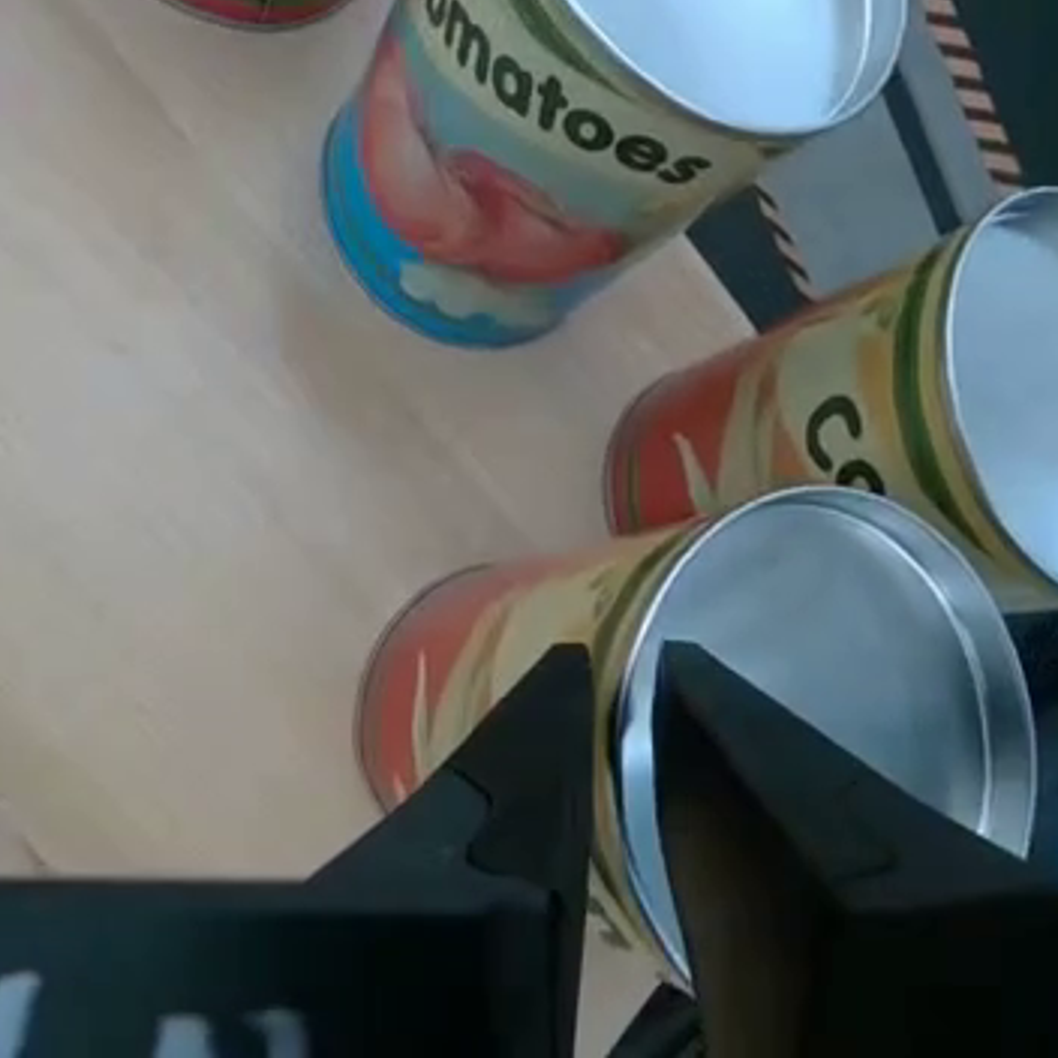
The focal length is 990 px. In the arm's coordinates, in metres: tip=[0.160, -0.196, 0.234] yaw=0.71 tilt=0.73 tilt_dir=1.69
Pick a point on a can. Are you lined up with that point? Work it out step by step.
Can: at (837, 683)
Going straight down, the gripper lands at: (420, 717)
Offset right in the picture ≈ 0.032 m
Offset up in the picture ≈ 0.002 m
Picture right, in the arm's axes = (cos(yaw), sin(yaw)) = (cos(0.71), sin(0.71)) = (0.758, 0.652)
Picture up, in the arm's axes = (-sin(yaw), cos(yaw)) = (-0.652, 0.758)
Move = offset right * picture right + offset up * picture up = 0.032 * (0.758, 0.652) + 0.002 * (-0.652, 0.758) = (0.023, 0.022) m
Target = tip + move = (0.160, -0.196) + (0.023, 0.022) = (0.183, -0.174) m
Length of the move = sqrt(0.023^2 + 0.022^2) = 0.032 m
Lined up (within 0.02 m)? 0.032 >= 0.02, so no
